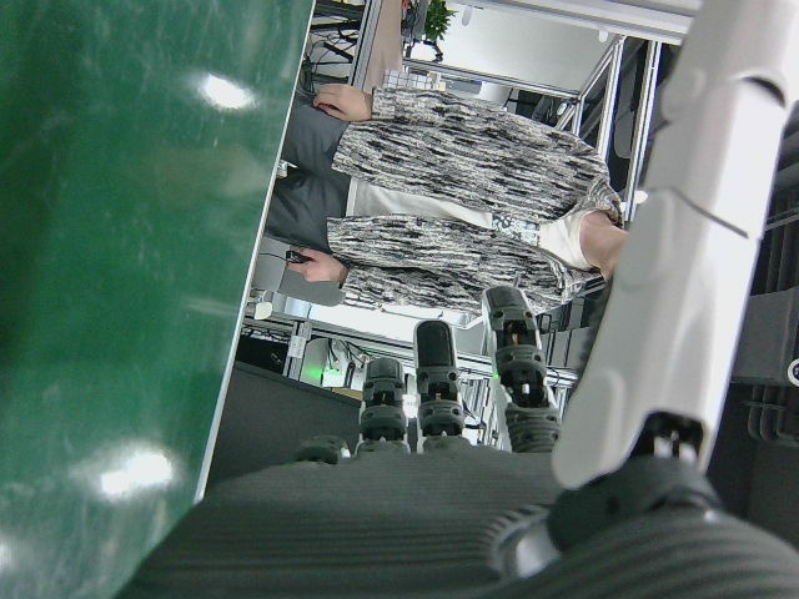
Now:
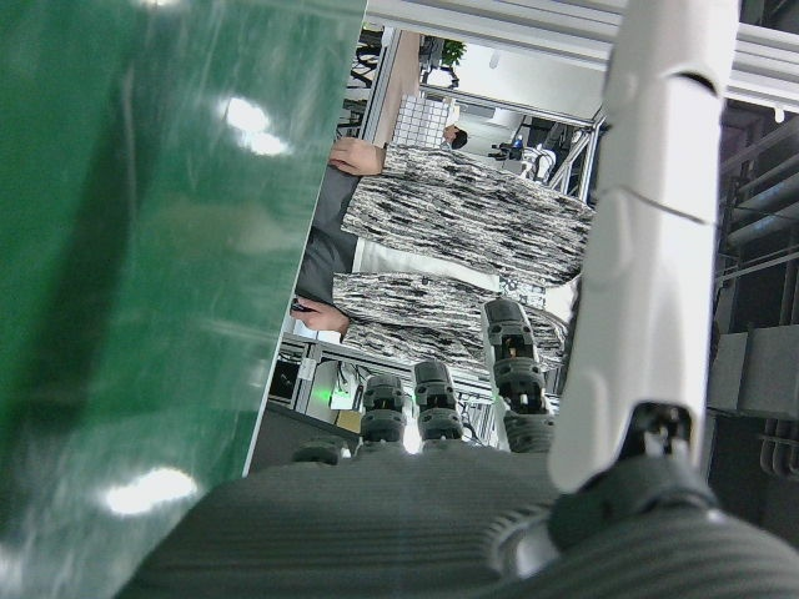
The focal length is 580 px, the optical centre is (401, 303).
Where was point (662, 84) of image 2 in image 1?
moved
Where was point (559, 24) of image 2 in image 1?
out of view
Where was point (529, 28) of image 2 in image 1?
out of view
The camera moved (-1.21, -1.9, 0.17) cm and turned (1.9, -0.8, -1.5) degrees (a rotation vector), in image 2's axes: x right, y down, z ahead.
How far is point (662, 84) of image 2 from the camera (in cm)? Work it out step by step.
Same point in image 1: it moved, so can't triangulate
Estimated depth ≈ 8.2 cm
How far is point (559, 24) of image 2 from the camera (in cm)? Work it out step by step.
Same point in image 1: out of view, so can't triangulate
Estimated depth ≈ 51.2 cm
